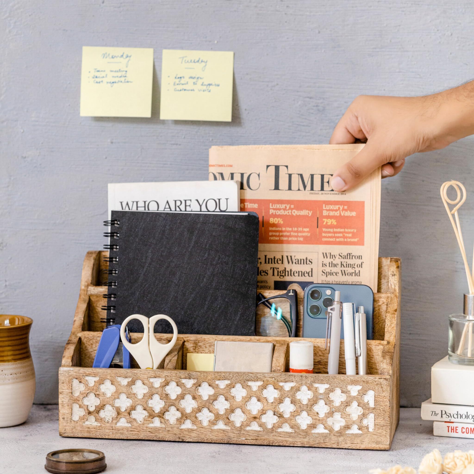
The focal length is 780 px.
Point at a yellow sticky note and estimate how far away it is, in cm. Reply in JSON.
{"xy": [196, 85], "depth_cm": 87.9}
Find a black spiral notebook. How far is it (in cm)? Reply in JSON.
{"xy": [184, 270], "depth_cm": 79.1}
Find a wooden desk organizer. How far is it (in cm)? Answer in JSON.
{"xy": [232, 391], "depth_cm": 72.0}
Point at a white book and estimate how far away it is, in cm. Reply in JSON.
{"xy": [175, 196], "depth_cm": 82.7}
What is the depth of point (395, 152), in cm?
81.2
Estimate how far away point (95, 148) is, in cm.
89.1
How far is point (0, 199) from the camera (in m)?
0.89
